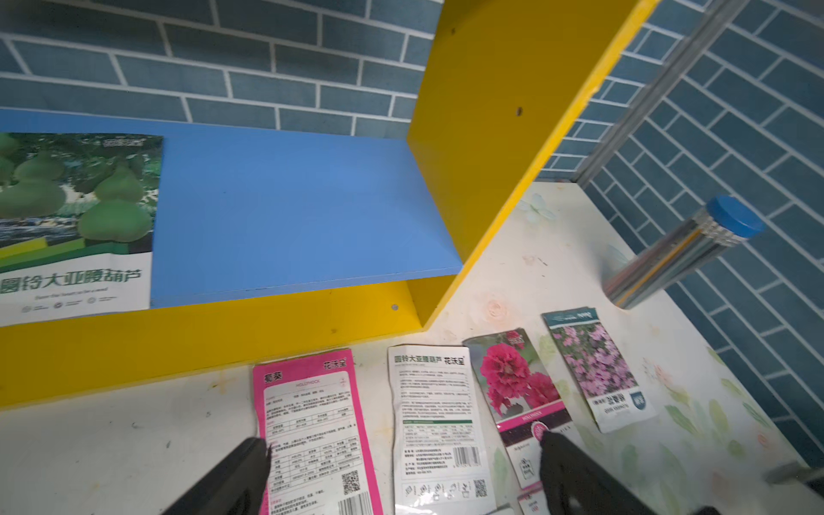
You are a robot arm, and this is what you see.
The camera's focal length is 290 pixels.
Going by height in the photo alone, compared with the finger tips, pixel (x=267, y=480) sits lower.
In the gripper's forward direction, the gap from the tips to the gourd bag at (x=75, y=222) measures 0.139 meters.
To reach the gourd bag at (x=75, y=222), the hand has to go left.
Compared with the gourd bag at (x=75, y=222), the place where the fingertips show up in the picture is lower.
